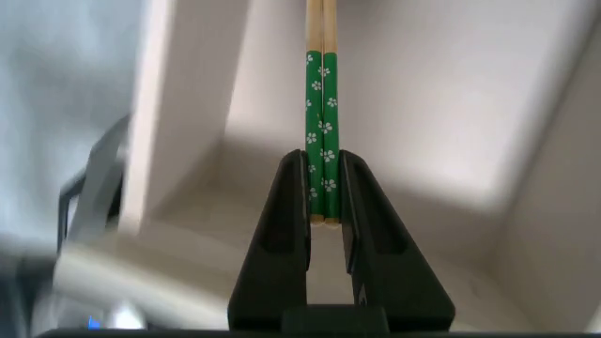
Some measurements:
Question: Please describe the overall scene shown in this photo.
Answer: A black two-fingered gripper holds a pair of slender wooden sticks with green, flower-patterned ends. Behind them is a pale, box-like container, which is out of focus. A blurred grey surface and some dark objects are visible to the left.

Question: What is the distance between the camera and pixel x=594, y=309, in inches? Digits only.
Answer: 7.8

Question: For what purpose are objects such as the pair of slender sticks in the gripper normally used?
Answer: Picking up and eating food.

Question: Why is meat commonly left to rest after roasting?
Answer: Resting allows the juices to redistribute, so that the meat remains moist when it is carved.

Question: please estimate depth for pixel x=469, y=317
Give it in inches. Digits only.
Answer: 9.3

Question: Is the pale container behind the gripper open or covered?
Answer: Open.

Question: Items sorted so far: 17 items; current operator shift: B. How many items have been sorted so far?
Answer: 17 items.

